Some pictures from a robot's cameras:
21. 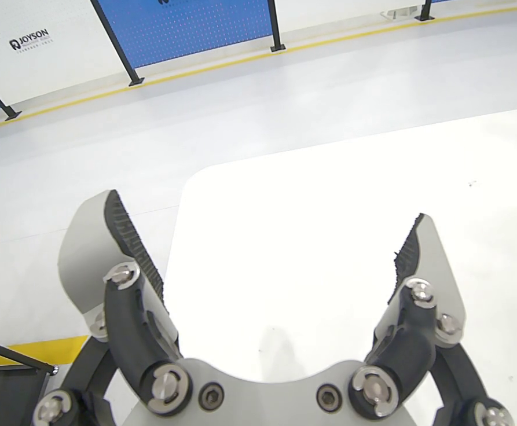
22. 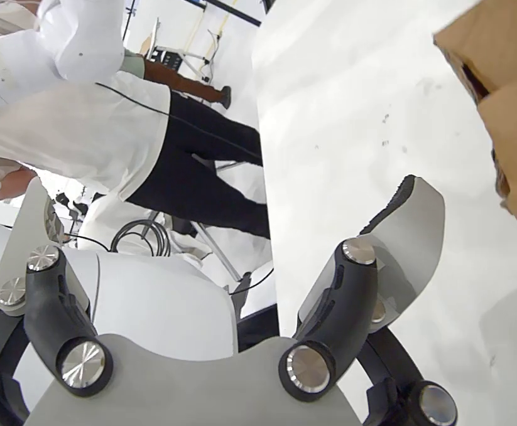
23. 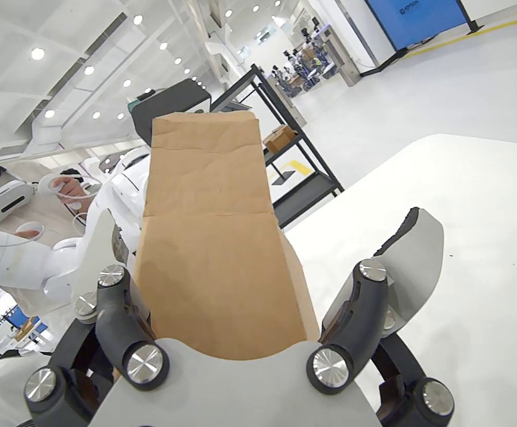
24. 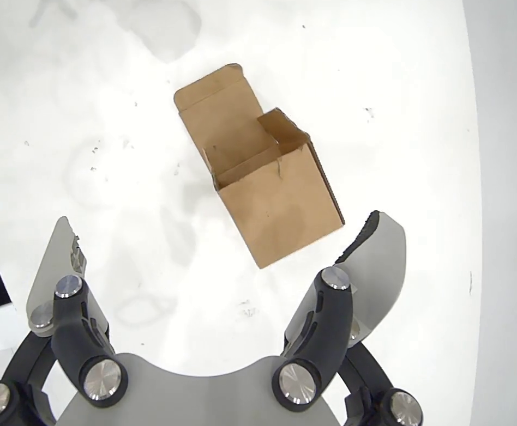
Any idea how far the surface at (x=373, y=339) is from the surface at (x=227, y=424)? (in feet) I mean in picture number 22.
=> About 0.2 ft.
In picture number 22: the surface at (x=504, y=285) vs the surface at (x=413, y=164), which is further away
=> Probably the surface at (x=413, y=164).
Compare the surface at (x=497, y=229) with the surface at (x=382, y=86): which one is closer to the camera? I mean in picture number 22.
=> I'd say the surface at (x=497, y=229).
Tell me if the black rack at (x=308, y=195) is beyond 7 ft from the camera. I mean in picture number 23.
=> nope
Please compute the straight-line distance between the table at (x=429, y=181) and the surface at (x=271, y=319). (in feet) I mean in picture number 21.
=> Approximately 0.9 ft.
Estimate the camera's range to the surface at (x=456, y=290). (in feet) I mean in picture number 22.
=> Approximately 0.6 ft.
